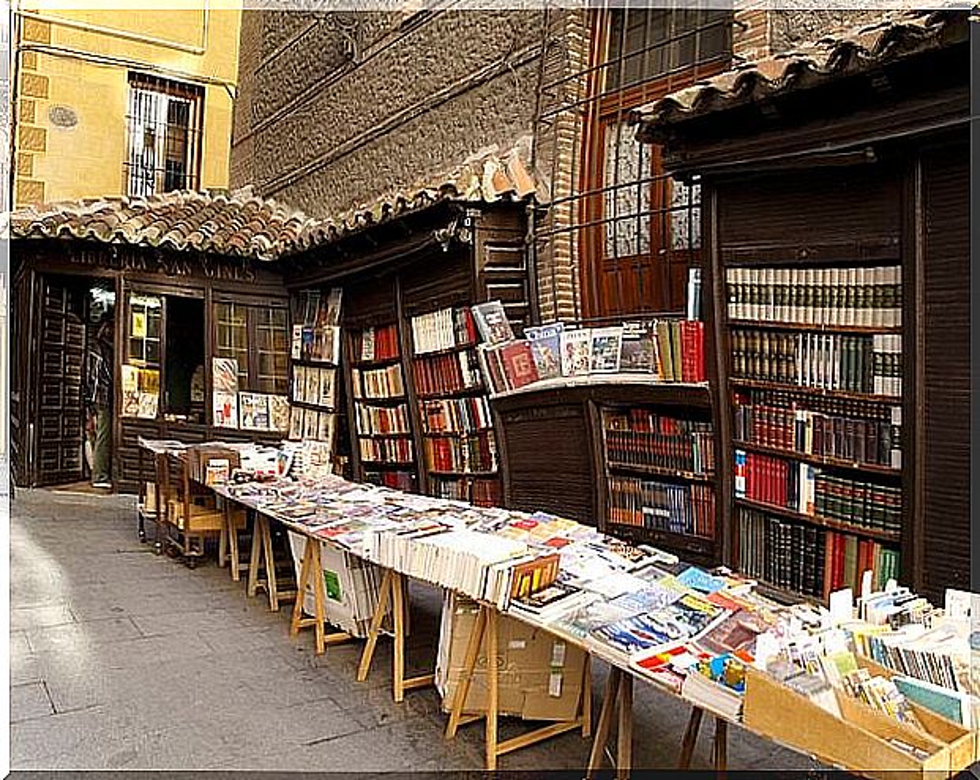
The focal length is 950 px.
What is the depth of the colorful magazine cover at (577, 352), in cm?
594.1
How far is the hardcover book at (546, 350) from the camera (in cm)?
612.9
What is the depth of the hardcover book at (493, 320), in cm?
642.6
